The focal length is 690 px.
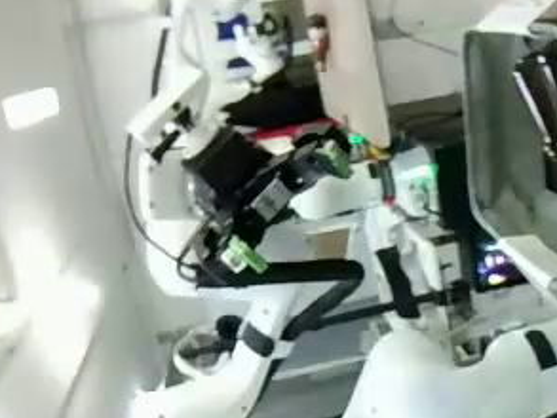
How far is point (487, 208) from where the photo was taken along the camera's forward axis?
75.7cm

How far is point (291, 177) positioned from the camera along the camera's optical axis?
58.5cm

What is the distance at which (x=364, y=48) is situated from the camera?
178.2 cm

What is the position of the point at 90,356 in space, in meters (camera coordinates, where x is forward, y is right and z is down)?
(4.049, -1.164, 0.857)

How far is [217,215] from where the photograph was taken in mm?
586

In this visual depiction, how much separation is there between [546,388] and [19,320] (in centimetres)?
296.7

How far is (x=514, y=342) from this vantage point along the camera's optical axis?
2.468ft

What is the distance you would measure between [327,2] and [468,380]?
61.06 inches

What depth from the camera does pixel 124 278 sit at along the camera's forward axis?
209.39 inches

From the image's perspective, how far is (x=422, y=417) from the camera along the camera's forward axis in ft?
2.309

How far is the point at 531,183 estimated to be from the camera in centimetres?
76.1

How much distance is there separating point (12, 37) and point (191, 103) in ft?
12.972

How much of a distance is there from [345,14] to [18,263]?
2.308 meters

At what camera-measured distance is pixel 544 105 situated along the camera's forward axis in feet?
2.143

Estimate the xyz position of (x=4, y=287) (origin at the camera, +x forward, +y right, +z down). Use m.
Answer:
(3.152, -1.328, 0.340)

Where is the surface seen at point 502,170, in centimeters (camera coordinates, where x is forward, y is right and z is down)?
(77.7, 25.9, -4.9)
